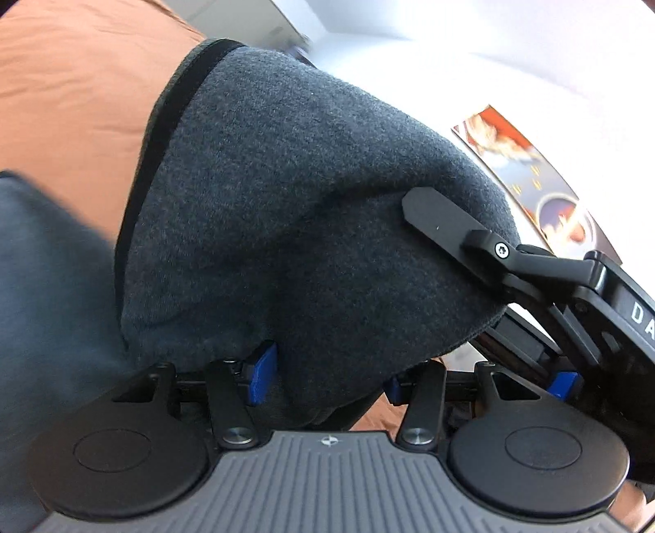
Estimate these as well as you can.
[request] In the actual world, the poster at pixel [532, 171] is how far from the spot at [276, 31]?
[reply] 3.25m.
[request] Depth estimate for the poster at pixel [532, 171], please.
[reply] 1.49m.
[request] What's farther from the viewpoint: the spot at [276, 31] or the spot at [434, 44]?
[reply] The spot at [276, 31].
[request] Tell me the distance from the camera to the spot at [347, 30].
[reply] 2.74m.
